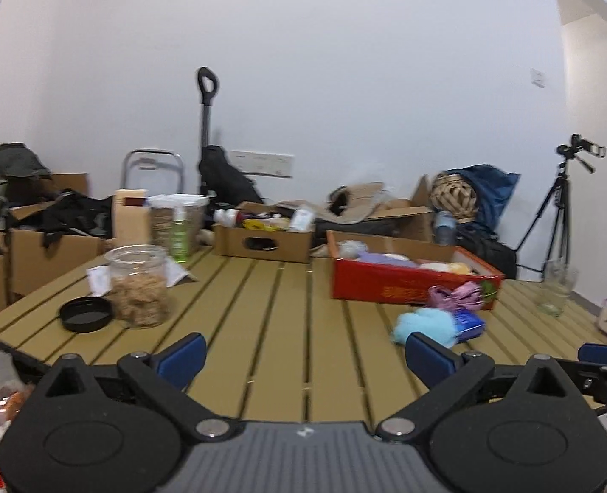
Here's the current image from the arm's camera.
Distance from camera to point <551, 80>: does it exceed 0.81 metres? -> yes
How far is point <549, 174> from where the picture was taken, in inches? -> Looks like 47.5 inches.
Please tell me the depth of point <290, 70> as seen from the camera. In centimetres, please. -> It's roughly 114.6 centimetres from the lens.
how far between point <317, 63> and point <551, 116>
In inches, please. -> My estimate is 47.4 inches.
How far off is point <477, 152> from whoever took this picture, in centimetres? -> It's 120.6 centimetres away.
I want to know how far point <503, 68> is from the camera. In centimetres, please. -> About 110.0 centimetres from the camera.
